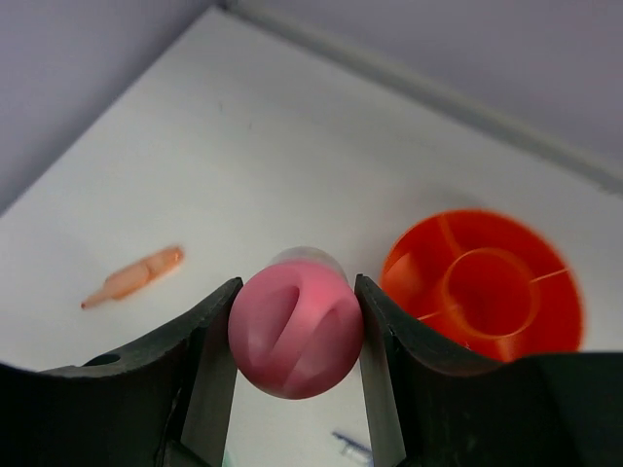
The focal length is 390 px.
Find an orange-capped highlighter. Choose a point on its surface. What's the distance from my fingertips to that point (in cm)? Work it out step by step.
Where the fingertips would meet: at (299, 286), depth ~ 14.9 cm
Orange-capped highlighter: at (134, 276), depth ~ 39.5 cm
Ahead = object depth - fingertip depth = 39.5 - 14.9 = 24.6 cm
Right of the fingertips ~ -17.9 cm
Down from the fingertips ~ 2.2 cm
Straight-line distance = sqrt(ahead**2 + right**2 + down**2) = sqrt(24.6**2 + (-17.9)**2 + 2.2**2) = 30.5 cm
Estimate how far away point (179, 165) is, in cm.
45.0
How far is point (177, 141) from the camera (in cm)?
46.3
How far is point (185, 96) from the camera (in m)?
0.49
